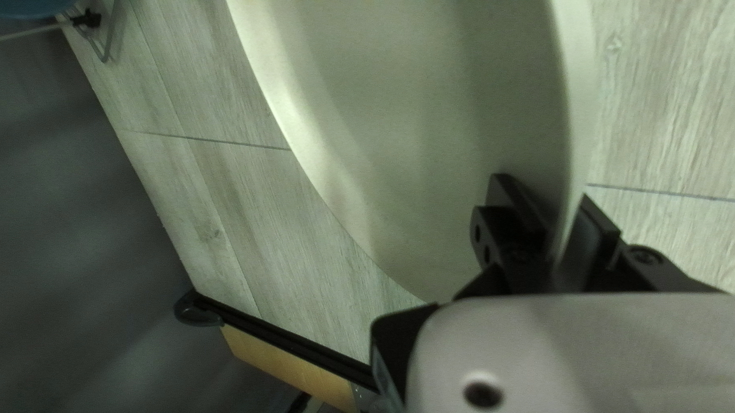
**Tell me how far into the scene point column 126, row 198 sits, measured from the camera. I need it in centimetres. Tell me briefly.**
Its depth is about 59.5 cm.

**the camera and point column 352, row 269 more than 20 cm apart? Yes or no?**
Yes

**Where along the depth axis is point column 31, row 279, counting from the camera? I need it in centimetres. Tell me briefly.**
Roughly 52.2 cm from the viewpoint.

**Taking depth into account, what's the distance between point column 352, row 269 and point column 323, row 284? I need it in centimetres. Tell me briefly.**
Roughly 5.9 cm in a straight line.

**Based on this photo, what's the distance between point column 126, row 198 and point column 124, row 293? I need it in centimetres. Tell me briefly.**
About 14.3 cm, straight-line.

